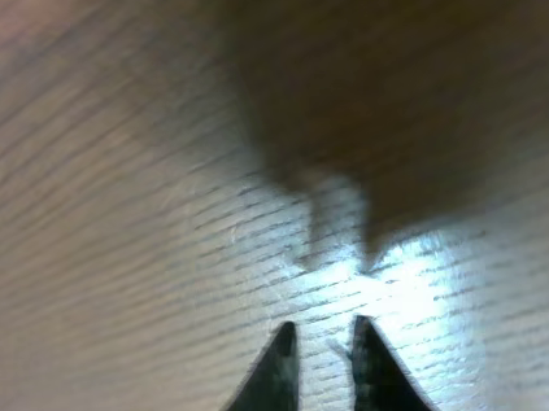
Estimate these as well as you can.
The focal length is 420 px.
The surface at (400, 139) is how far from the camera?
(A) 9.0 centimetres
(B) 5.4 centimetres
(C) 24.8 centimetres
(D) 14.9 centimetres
(A)
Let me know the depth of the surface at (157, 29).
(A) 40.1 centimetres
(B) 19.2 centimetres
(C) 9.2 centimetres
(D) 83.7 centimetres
(C)
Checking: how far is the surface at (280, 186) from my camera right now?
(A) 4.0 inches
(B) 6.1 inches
(A)
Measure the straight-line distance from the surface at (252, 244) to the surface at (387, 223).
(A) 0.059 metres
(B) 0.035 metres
(B)
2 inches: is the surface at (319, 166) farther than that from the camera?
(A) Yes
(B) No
(A)
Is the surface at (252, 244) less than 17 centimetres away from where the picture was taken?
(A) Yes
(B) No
(A)
